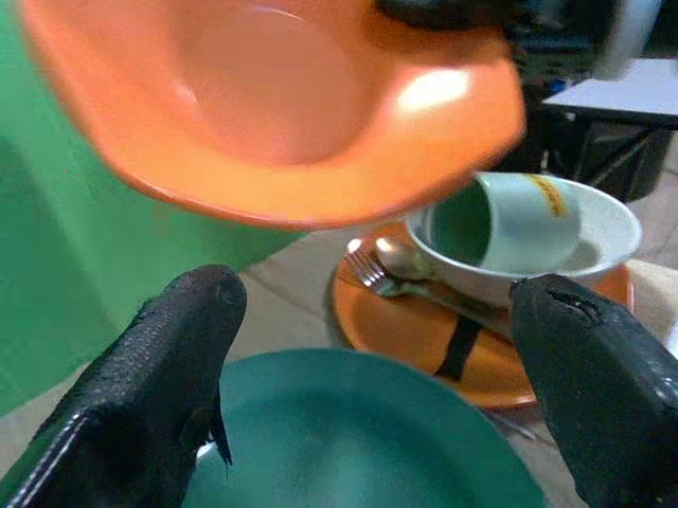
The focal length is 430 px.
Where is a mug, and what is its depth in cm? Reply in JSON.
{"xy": [514, 222], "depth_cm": 29.5}
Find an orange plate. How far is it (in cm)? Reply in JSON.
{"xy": [408, 328], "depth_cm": 32.3}
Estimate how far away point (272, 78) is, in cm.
18.9
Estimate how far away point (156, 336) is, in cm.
6.7
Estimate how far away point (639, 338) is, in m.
0.07
